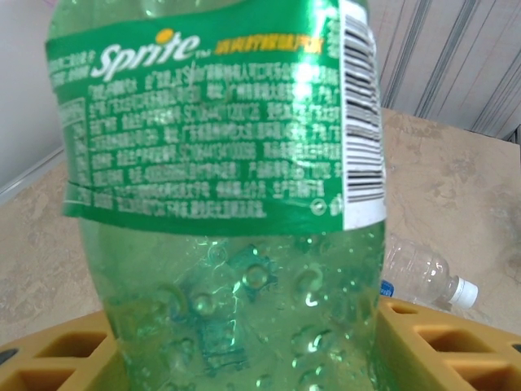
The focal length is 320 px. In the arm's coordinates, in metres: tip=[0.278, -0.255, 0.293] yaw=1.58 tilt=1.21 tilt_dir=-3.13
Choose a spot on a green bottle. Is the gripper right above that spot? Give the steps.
Green bottle: at (221, 121)
Spot straight below the gripper: (259, 309)
Offset right in the image ≈ -0.006 m
Offset up in the image ≈ 0.007 m
Image right, in the arm's axes = (cos(yaw), sin(yaw)) = (cos(1.58), sin(1.58)) = (-0.009, 1.000)
Image up, in the arm's axes = (-sin(yaw), cos(yaw)) = (-1.000, -0.009)
Move = offset right × image right + offset up × image up = -0.006 × (-0.009, 1.000) + 0.007 × (-1.000, -0.009) = (-0.007, -0.006) m
Goal = tip + move = (0.278, -0.255) + (-0.007, -0.006) = (0.271, -0.261) m
Distance to move = √((-0.007)² + (-0.006)²) = 0.009 m
Lined up (within 0.02 m)? 0.009 < 0.02, so yes
